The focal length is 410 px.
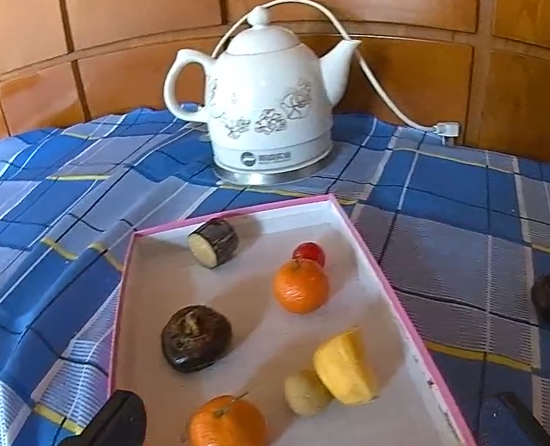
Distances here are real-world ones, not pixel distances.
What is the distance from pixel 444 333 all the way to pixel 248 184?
0.923 feet

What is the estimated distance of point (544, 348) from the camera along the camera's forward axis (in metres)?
0.238

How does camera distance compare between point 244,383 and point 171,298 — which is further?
point 171,298

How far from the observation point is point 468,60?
48.2 centimetres

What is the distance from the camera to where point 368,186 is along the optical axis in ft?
1.424

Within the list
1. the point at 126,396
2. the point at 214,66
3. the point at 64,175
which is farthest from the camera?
the point at 64,175

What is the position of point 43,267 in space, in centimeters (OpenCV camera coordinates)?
(-23.9, 3.8, 36.6)

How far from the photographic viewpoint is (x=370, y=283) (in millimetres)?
289

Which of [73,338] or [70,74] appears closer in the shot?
[73,338]

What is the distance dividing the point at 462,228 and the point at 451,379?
0.178m

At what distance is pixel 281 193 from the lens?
43.8 cm

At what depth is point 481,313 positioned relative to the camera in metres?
0.271

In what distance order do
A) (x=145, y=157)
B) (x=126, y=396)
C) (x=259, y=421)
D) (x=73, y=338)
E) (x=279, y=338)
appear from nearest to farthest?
1. (x=126, y=396)
2. (x=259, y=421)
3. (x=279, y=338)
4. (x=73, y=338)
5. (x=145, y=157)

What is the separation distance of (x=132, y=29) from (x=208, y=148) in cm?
32.7

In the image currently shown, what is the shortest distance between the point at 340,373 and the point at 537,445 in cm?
14.3

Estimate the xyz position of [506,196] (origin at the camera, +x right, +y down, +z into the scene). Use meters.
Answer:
(0.260, -0.037, 0.406)

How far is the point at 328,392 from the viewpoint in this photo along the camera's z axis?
209 mm

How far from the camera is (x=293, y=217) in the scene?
14.58 inches

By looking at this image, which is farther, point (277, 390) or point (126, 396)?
point (277, 390)

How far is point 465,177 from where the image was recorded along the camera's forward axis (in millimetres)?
443

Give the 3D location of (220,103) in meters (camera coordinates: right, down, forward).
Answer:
(-0.061, -0.133, 0.433)

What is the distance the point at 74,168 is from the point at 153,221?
0.917 feet

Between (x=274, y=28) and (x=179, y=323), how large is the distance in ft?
1.107
